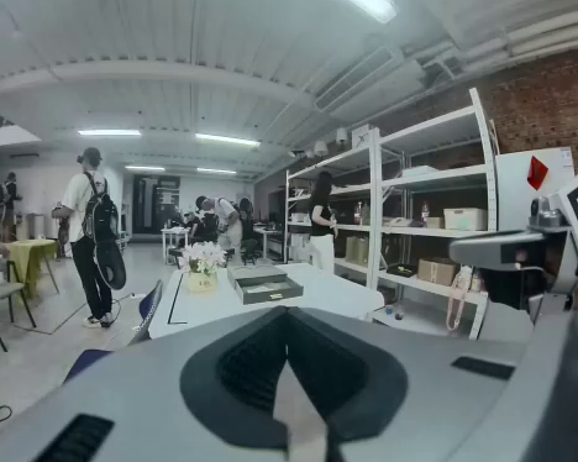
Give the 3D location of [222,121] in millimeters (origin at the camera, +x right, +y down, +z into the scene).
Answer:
(-1213, -2013, 2994)

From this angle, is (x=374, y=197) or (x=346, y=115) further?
(x=346, y=115)

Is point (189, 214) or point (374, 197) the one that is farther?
point (189, 214)

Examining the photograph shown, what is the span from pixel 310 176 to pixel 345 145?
36.47 inches

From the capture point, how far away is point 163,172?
468.7 centimetres

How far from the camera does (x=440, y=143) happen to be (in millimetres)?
1467

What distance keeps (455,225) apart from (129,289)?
11.998 feet

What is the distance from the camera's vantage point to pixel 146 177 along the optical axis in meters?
4.555

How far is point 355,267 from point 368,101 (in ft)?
6.613

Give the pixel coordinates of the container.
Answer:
[267, 289]

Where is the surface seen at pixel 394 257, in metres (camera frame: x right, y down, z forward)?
(1.162, 0.303, 1.917)

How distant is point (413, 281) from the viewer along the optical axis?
1.363m

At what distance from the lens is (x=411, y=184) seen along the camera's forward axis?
4.810 feet

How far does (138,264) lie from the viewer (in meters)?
3.138

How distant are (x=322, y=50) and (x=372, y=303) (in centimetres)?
231.7

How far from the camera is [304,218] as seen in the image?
3.003m

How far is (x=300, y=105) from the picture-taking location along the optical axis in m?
2.237
